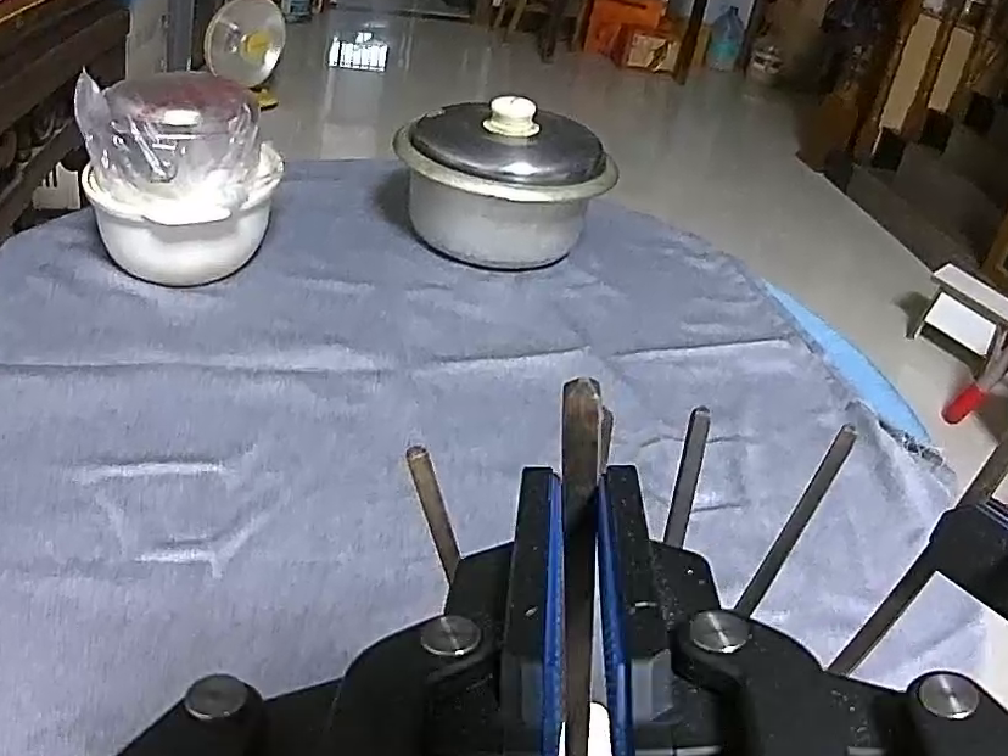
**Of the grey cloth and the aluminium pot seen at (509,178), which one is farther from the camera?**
aluminium pot

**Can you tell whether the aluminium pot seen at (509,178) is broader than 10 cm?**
yep

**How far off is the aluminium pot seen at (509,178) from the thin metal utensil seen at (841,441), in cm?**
49.2

